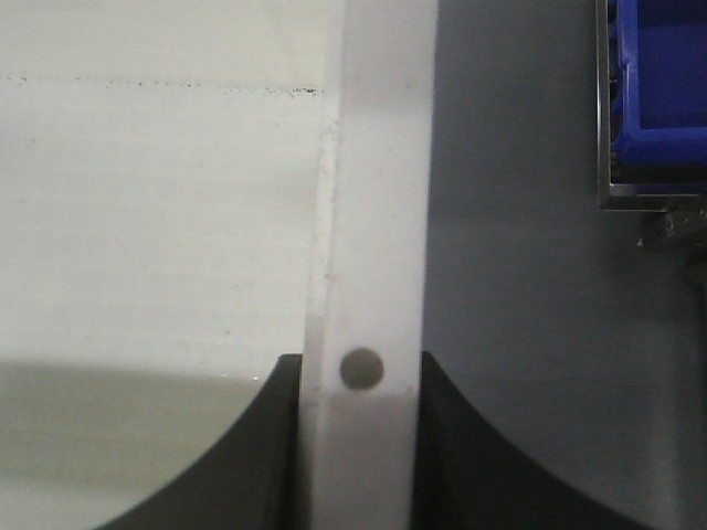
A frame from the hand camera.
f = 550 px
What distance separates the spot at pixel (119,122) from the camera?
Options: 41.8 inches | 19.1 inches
19.1 inches
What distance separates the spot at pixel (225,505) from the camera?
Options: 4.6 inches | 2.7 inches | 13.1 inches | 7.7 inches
2.7 inches
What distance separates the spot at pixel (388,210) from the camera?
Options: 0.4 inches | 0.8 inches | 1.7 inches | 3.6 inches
3.6 inches
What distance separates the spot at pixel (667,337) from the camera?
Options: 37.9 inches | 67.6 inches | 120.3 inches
37.9 inches
